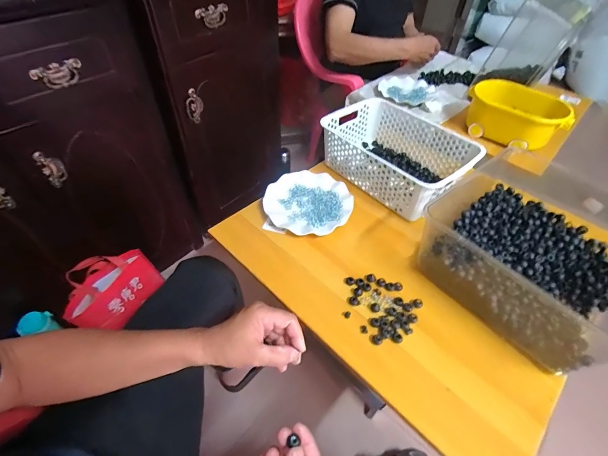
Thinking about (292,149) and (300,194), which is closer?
(300,194)

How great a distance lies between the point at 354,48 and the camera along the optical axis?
3.517 ft

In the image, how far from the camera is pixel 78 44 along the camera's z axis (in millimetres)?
616

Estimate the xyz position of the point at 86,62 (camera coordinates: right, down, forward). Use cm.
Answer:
(-44.1, -33.6, 64.2)

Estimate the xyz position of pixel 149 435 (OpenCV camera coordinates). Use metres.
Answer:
(-0.208, 0.280, 0.425)

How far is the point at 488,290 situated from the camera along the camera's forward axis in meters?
0.473

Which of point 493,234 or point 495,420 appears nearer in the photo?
point 495,420

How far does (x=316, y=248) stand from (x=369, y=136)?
391 mm

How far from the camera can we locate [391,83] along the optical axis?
1.062 metres

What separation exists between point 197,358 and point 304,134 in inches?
54.50

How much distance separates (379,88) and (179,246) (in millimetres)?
871

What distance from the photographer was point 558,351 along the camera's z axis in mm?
429

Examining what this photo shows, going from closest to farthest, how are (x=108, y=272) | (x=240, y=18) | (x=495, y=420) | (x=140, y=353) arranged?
1. (x=140, y=353)
2. (x=495, y=420)
3. (x=240, y=18)
4. (x=108, y=272)

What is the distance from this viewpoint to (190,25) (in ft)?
2.406

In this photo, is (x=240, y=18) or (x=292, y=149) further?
(x=292, y=149)

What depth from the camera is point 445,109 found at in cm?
97.4

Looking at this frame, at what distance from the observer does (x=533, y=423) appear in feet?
1.348

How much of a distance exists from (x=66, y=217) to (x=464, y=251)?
0.996 m

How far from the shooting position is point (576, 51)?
2.058 meters

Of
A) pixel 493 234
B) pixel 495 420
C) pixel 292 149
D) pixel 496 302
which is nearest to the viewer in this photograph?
pixel 495 420

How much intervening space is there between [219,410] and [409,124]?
0.879 metres

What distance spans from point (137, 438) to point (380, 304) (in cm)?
39.4

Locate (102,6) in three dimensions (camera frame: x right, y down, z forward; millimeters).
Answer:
(-388, -426, 609)
